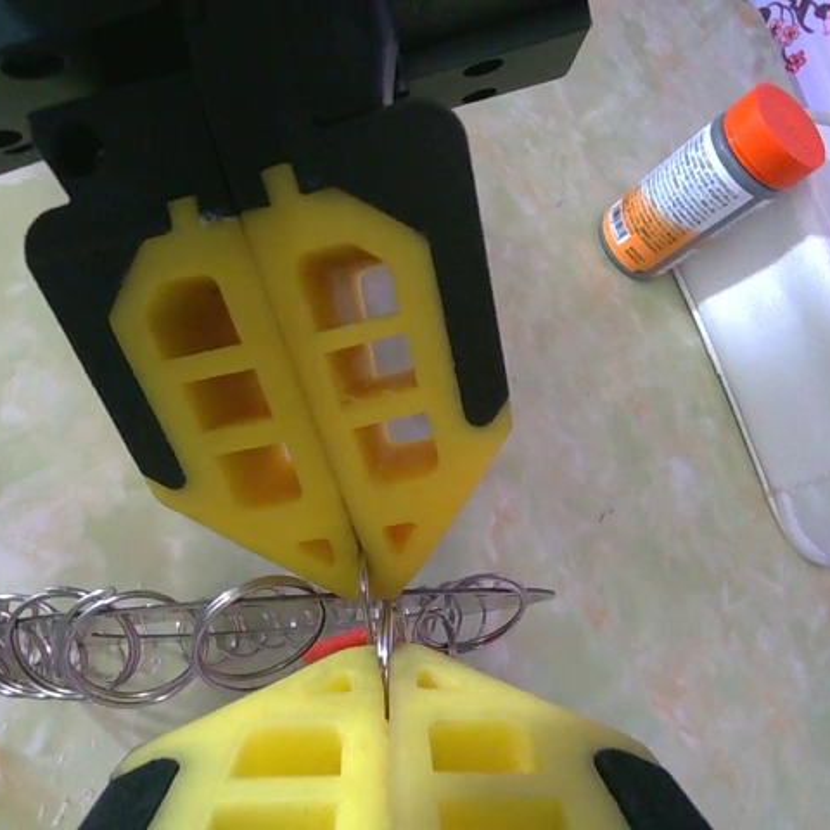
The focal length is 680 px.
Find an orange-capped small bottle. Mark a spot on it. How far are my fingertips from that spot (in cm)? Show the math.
Where the fingertips would meet: at (385, 679), depth: about 9.3 cm
Orange-capped small bottle: at (761, 146), depth: about 32.1 cm
Ahead = object depth - fingertip depth = 32.1 - 9.3 = 22.8 cm
Right of the fingertips: about 18.6 cm
Down from the fingertips: about -16.7 cm
Total distance = sqrt(ahead^2 + right^2 + down^2) = sqrt(22.8^2 + 18.6^2 + (-16.7)^2) = 33.8 cm
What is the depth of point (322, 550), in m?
0.100
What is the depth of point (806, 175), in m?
0.333
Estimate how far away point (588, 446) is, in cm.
34.3
